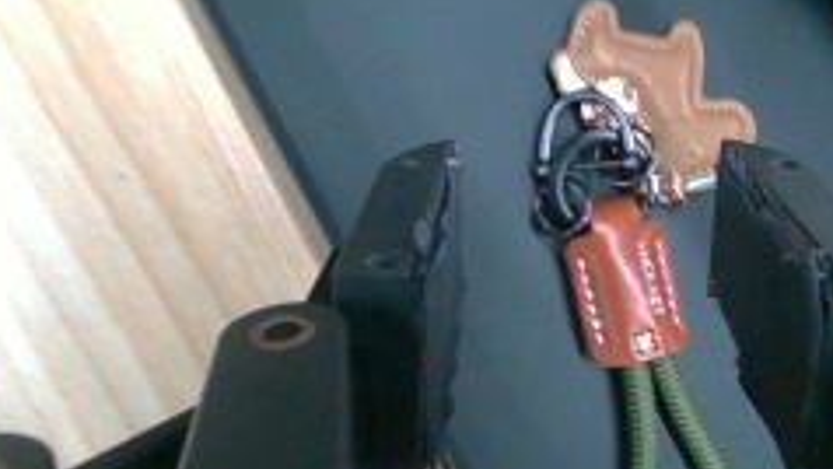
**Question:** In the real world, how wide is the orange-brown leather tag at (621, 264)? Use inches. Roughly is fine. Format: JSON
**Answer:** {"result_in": 1}

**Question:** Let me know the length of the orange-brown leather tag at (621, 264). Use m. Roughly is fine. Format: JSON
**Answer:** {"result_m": 0.04}

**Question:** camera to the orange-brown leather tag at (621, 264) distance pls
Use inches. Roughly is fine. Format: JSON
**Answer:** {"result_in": 7}

